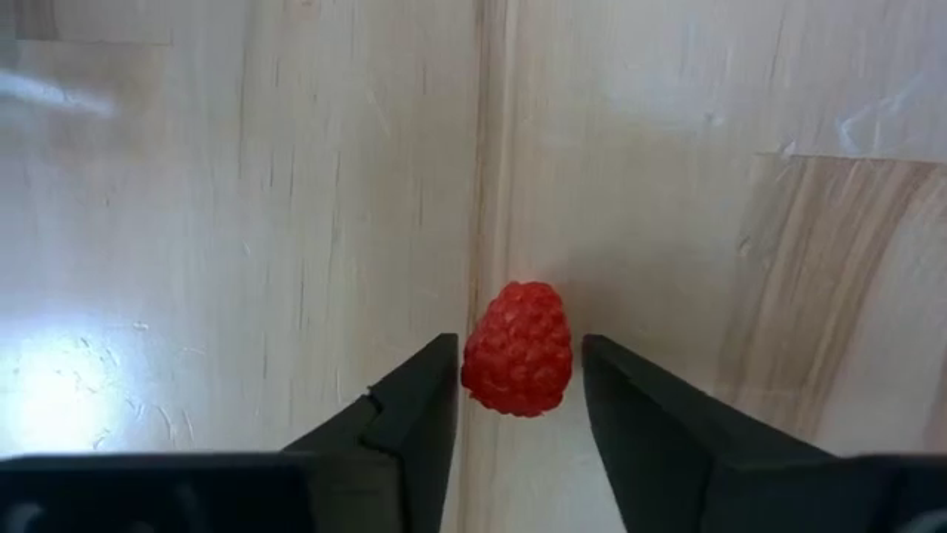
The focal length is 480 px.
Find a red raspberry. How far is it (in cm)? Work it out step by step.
Pixel: (517, 350)
Edge pixels: (517, 282), (517, 416)
Size in the image = 416 − 282 = 134 px
Physical size ≈ 2.8 cm
Distance = focal length × physical size / size in the image = 480 × 2.8 / 134 = 10.0 cm
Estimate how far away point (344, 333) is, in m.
0.121
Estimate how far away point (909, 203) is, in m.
0.095
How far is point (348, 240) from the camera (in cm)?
11.6
